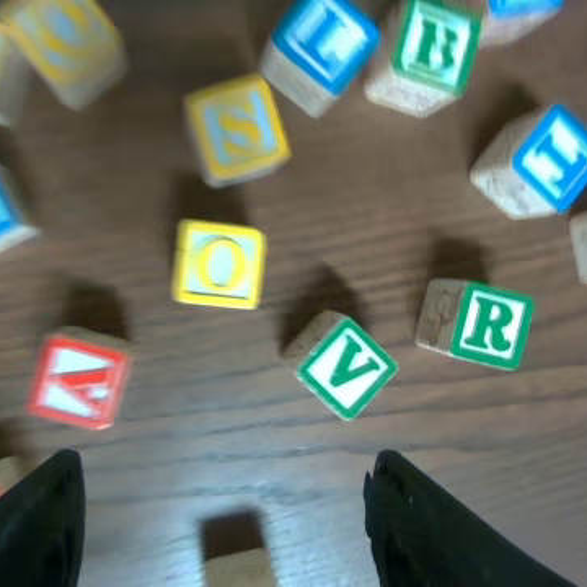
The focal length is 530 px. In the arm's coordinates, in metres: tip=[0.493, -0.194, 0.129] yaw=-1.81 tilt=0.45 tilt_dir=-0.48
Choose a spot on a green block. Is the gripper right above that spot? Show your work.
Green block: at (434, 56)
Where the gripper would land: (185, 367)
Gap right in the image ≈ 0.090 m
Gap up in the image ≈ 0.121 m
Image right, in the arm's axes = (cos(yaw), sin(yaw)) = (cos(-1.81), sin(-1.81)) = (-0.237, -0.972)
Image up, in the arm's axes = (-sin(yaw), cos(yaw)) = (0.972, -0.237)
Move = gap right × image right + gap up × image up = 0.090 × (-0.237, -0.972) + 0.121 × (0.972, -0.237) = (0.096, -0.116) m
Goal = tip + move = (0.493, -0.194) + (0.096, -0.116) = (0.589, -0.310) m
Length of the move = √(0.096² + (-0.116)²) = 0.151 m
Lined up (within 0.02 m)? 0.151 ≥ 0.02, so no
